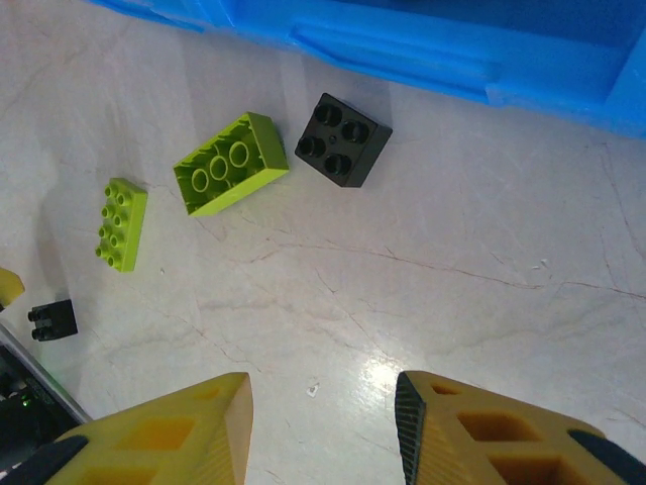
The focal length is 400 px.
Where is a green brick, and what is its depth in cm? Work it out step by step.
Location: (230, 163)
Edges: (213, 137), (245, 195)
Span in pixels = √((245 - 213)² + (195 - 137)²) = 66 px
True span ≈ 3.5 cm
Distance = focal length × true span / span in pixels = 400 × 3.5 / 66 = 21.2 cm
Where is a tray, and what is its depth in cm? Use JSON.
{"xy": [454, 51], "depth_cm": 11.4}
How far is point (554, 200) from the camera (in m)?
0.15
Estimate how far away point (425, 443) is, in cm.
7.1
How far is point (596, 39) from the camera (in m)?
0.14
